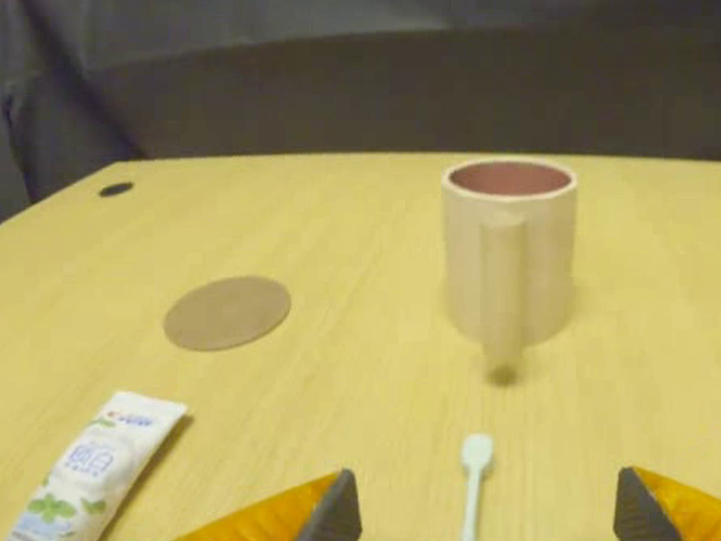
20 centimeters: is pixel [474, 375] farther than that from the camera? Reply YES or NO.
YES
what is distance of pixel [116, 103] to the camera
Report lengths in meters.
0.806 meters
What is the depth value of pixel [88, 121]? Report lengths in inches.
33.4 inches
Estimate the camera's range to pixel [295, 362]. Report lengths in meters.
0.306 meters
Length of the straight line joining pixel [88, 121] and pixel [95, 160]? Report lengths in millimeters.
85 millimeters
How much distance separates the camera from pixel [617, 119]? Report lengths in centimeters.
58.0 centimeters
